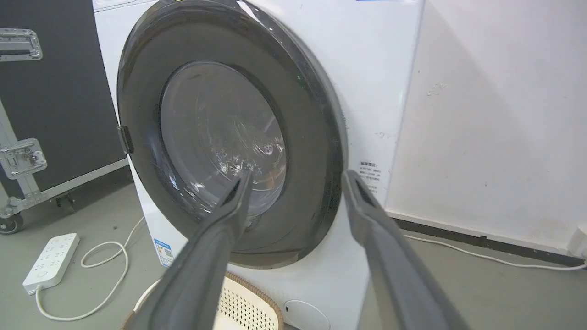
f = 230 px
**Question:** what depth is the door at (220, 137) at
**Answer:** approx. 459 mm

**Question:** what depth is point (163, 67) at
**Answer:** approx. 400 mm

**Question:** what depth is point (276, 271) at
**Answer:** approx. 489 mm

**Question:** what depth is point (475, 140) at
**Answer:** approx. 705 mm

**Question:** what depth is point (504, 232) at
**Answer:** approx. 763 mm

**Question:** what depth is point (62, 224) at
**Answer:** approx. 942 mm

